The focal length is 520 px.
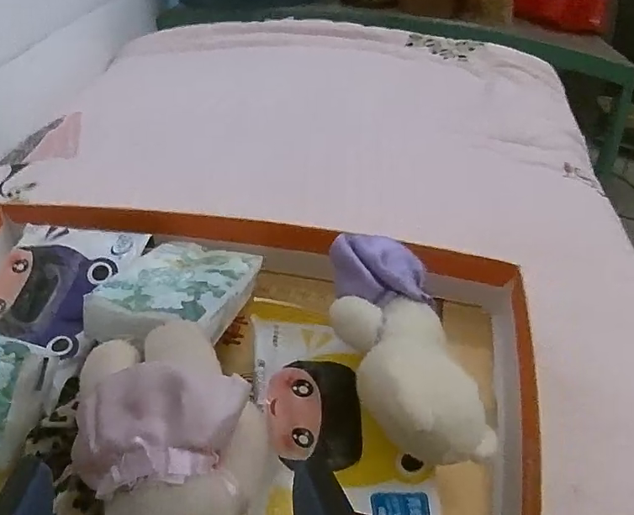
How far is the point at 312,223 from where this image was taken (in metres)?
0.316

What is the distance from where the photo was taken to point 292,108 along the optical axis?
44.5 centimetres

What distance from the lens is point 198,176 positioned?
0.355 m

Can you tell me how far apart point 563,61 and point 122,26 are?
26.53 inches

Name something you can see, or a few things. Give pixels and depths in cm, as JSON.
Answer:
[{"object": "pink dress", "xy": [169, 448], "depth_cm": 13.7}, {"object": "purple cap", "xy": [378, 266], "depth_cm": 19.5}]

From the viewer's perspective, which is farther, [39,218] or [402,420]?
[39,218]

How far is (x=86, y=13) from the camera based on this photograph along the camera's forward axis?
1.837 feet

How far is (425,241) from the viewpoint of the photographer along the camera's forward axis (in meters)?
0.309

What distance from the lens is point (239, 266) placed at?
0.785ft

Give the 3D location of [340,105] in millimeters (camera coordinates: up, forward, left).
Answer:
(135, 451, -25)

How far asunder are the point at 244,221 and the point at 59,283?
0.316ft

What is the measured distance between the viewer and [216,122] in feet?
1.397

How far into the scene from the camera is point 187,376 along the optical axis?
0.480 ft

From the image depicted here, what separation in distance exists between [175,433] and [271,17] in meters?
0.747

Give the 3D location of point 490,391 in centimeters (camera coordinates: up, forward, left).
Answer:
(-5.7, 22.3, -8.2)

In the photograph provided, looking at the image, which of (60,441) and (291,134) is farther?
(291,134)

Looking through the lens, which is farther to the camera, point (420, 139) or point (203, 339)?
point (420, 139)

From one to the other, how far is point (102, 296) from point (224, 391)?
8.3 centimetres
